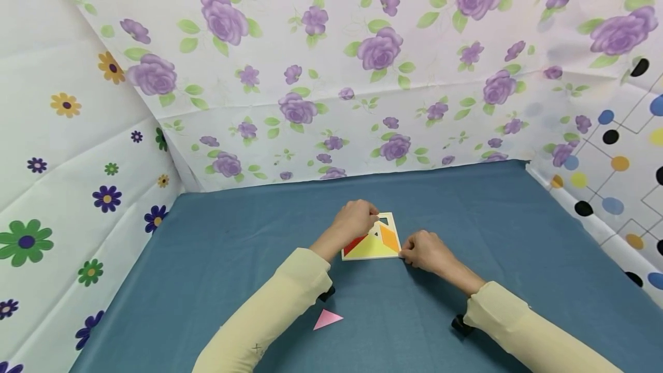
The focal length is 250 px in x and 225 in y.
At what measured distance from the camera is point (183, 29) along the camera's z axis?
0.458 meters

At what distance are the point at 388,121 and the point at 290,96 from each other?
0.242m

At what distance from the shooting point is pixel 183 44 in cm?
47.3

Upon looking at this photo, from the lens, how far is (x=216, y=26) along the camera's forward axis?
1.512ft

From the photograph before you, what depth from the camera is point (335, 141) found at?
2.130ft

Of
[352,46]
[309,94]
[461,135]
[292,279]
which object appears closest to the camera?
[292,279]

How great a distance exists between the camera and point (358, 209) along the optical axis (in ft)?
1.562

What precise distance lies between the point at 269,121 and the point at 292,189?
230 mm

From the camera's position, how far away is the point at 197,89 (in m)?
0.535

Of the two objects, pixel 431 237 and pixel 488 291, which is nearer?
pixel 488 291

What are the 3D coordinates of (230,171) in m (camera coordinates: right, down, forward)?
(-0.276, -0.048, 0.685)

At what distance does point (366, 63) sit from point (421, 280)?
1.621 ft

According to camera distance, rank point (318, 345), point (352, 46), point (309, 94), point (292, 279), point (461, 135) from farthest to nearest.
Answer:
1. point (461, 135)
2. point (309, 94)
3. point (352, 46)
4. point (318, 345)
5. point (292, 279)

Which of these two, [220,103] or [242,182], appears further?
[242,182]

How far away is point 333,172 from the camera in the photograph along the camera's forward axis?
72.2 centimetres

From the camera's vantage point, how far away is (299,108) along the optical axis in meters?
0.570

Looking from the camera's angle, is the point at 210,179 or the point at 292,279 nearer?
the point at 292,279

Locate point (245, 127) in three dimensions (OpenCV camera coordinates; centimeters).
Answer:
(-20.7, -15.6, 59.9)

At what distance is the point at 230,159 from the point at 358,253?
0.420 m

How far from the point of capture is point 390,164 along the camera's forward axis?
0.711 m

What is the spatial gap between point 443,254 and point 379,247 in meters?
0.154

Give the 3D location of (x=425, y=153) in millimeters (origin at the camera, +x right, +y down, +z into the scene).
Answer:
(250, -102, 690)

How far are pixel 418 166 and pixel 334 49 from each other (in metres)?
0.399
